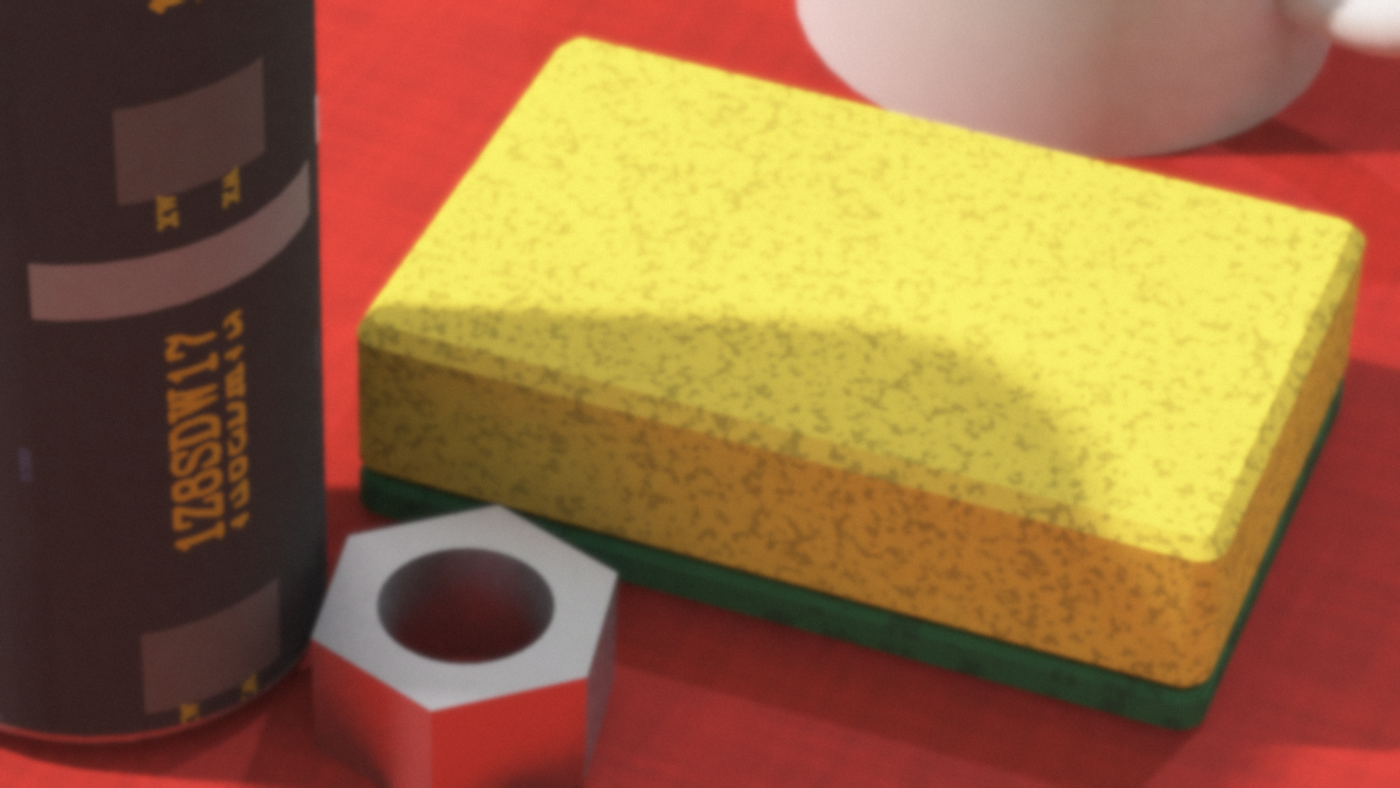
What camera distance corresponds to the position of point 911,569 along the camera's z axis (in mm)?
554

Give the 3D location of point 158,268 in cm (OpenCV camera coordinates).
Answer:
(-5.8, -1.3, 50.2)

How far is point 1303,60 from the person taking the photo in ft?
2.154

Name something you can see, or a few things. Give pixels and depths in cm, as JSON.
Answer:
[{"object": "nut", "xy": [464, 611], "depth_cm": 55.7}]

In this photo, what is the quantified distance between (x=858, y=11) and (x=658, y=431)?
0.373 ft

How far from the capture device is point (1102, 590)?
54.5 centimetres

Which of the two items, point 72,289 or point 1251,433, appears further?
point 1251,433

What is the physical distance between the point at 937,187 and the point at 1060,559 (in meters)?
0.065

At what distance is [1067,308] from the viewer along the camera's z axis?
0.571 metres

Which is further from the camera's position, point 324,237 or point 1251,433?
point 324,237

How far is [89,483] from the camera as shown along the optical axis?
0.518 meters

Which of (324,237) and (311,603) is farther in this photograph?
(324,237)

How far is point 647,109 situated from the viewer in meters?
0.601

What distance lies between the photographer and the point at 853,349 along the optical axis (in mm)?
563

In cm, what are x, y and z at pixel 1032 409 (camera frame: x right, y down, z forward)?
(3.9, 0.2, 55.5)

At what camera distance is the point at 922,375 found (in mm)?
560

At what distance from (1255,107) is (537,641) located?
163mm

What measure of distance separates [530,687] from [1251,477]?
0.088 metres
